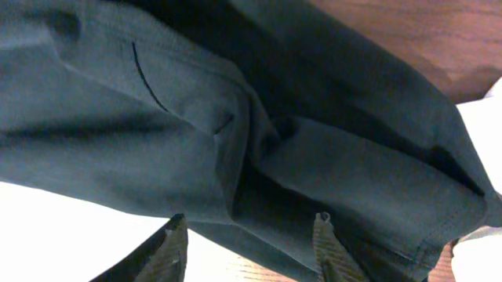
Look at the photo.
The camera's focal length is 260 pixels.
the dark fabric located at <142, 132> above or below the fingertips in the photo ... Above.
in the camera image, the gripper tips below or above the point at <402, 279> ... Above.
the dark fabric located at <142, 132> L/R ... Left.
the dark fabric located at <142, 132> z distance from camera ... 0.123 m.
